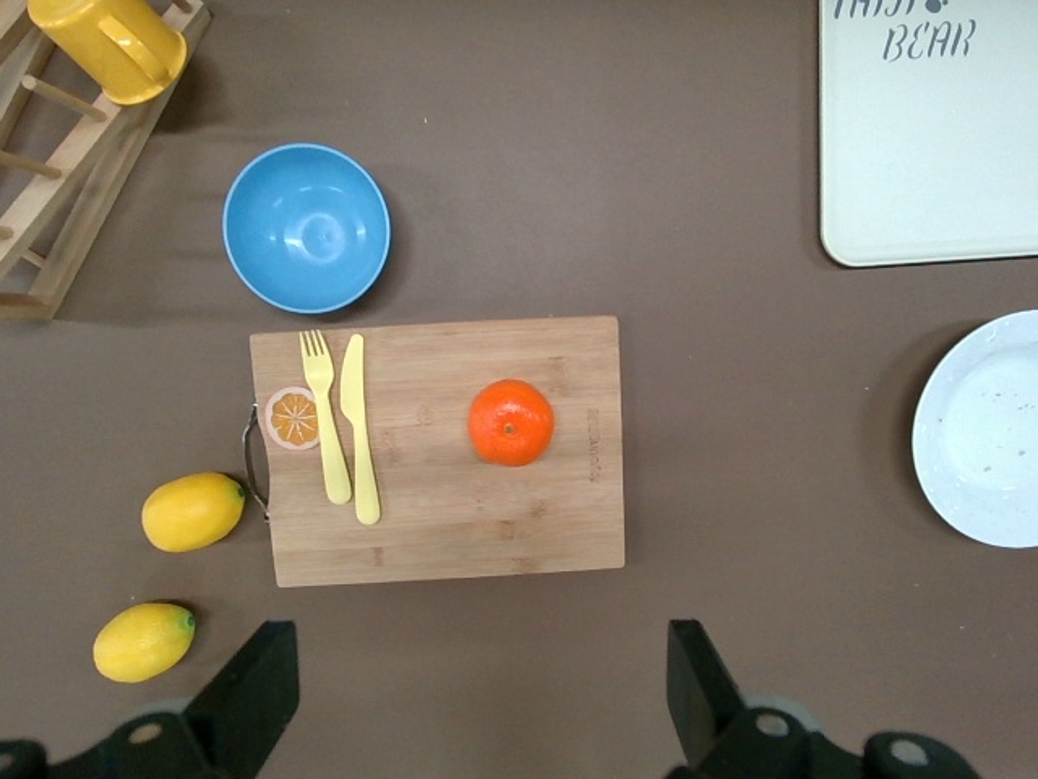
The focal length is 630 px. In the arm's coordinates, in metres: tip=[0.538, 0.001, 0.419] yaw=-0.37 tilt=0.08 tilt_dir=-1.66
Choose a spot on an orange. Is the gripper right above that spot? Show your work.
Orange: at (510, 414)
Where the gripper would land: (502, 401)
Gap right in the image ≈ 0.006 m
Gap up in the image ≈ -0.010 m
Image right, in the arm's axes = (cos(yaw), sin(yaw)) = (cos(-0.37), sin(-0.37)) = (0.932, -0.362)
Image up, in the arm's axes = (-sin(yaw), cos(yaw)) = (0.362, 0.932)
Move = gap right × image right + gap up × image up = 0.006 × (0.932, -0.362) + (-0.010) × (0.362, 0.932) = (0.002, -0.011) m
Goal = tip + move = (0.538, 0.001) + (0.002, -0.011) = (0.540, -0.010) m
Distance to move = √(0.002² + (-0.011)²) = 0.011 m
Lined up (within 0.02 m)? 0.011 < 0.02, so yes
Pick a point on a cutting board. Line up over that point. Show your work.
Cutting board: at (463, 518)
Where the gripper would land: (502, 401)
Gap right in the image ≈ -0.041 m
Gap up in the image ≈ -0.117 m
Image right, in the arm's axes = (cos(yaw), sin(yaw)) = (cos(-0.37), sin(-0.37)) = (0.932, -0.362)
Image up, in the arm's axes = (-sin(yaw), cos(yaw)) = (0.362, 0.932)
Move = gap right × image right + gap up × image up = -0.041 × (0.932, -0.362) + (-0.117) × (0.362, 0.932) = (-0.081, -0.094) m
Goal = tip + move = (0.538, 0.001) + (-0.081, -0.094) = (0.457, -0.093) m
Distance to move = √((-0.081)² + (-0.094)²) = 0.124 m
Already lined up (within 0.02 m)? 0.124 ≥ 0.02, so no
